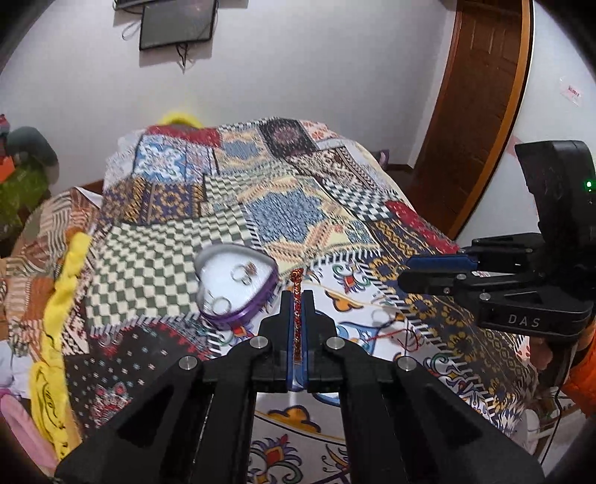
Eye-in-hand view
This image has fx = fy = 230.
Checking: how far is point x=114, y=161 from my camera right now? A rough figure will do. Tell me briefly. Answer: Approximately 403 mm.
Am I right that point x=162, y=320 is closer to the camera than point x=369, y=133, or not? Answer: Yes.
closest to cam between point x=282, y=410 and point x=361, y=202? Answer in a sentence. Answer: Point x=282, y=410 is nearer the lens.
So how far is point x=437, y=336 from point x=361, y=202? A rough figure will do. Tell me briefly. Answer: About 291 mm, straight-line.
